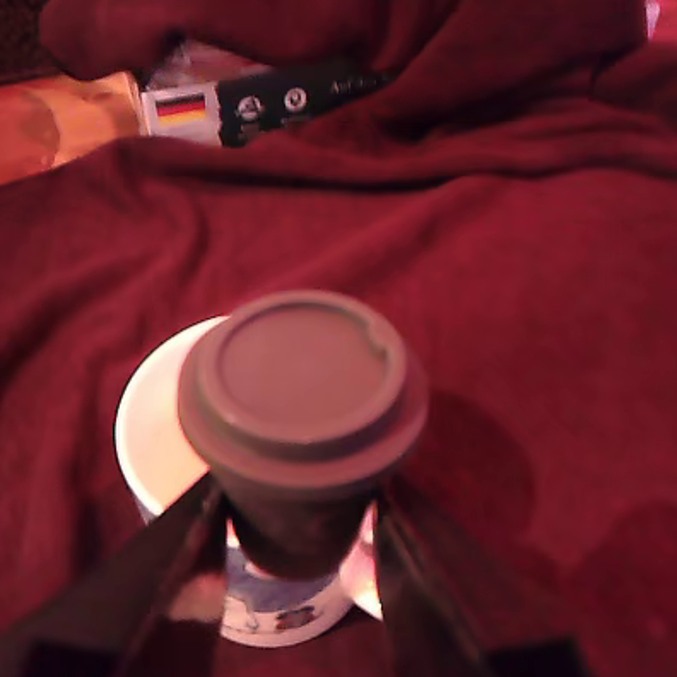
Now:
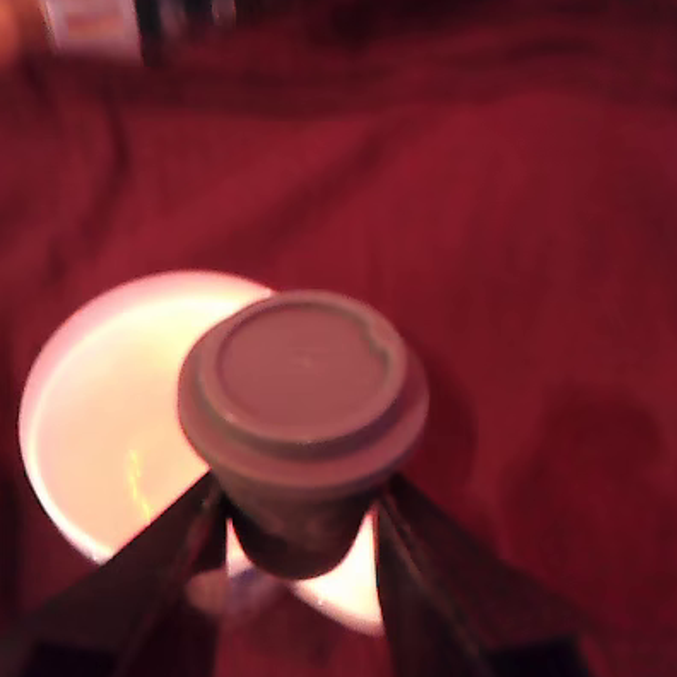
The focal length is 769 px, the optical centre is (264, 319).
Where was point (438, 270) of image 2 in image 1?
[499, 326]
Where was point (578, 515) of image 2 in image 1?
[647, 554]
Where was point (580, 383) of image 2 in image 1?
[644, 430]
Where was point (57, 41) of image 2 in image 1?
[148, 131]
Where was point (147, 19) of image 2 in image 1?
[228, 111]
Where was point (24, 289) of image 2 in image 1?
[111, 339]
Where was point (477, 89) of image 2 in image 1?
[533, 168]
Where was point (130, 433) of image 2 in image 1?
hidden
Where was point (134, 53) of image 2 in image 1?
[215, 141]
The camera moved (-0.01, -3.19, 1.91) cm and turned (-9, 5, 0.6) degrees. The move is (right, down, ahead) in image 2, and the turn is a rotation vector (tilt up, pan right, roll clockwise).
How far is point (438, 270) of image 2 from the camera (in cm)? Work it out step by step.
Match in image 1: (499, 326)
Lens distortion: small
Without the rotation = (499, 326) rotated by (9, -5, -0.6) degrees = (429, 203)
Parallax in y = 203 - 270 = -67 px
Pixels from centre = 203 - 319 = -116 px
Depth = (focal length × move down - pixels from centre × move ahead) / parallax = (769 × (-3.19) - (-116) × 1.91) / (-67) = (-2453.11 - (-221.56)) / (-67) = -2231.55 / (-67) = 33.3 cm
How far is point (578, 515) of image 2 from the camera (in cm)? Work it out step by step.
Match in image 1: (647, 554)
Lens distortion: small
Without the rotation = (647, 554) rotated by (9, -5, -0.6) degrees = (557, 417)
Parallax in y = 417 - 515 = -98 px
Pixels from centre = 417 - 319 = 98 px
Depth = (focal length × move down - pixels from centre × move ahead) / parallax = (769 × (-3.19) - 98 × 1.91) / (-98) = (-2453.11 - 187.18) / (-98) = -2640.29 / (-98) = 26.9 cm
